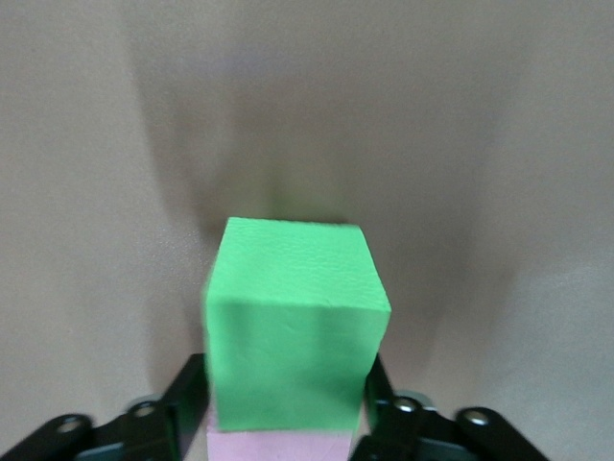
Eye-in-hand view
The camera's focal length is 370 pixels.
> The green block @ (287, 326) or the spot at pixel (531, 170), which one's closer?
green block @ (287, 326)
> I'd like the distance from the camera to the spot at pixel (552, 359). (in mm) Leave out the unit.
236
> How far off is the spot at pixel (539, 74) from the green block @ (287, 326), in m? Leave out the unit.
0.141
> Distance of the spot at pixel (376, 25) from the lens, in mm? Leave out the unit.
134
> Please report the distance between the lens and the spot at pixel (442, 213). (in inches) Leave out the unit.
6.9
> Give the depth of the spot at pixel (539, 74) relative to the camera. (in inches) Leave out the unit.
5.9
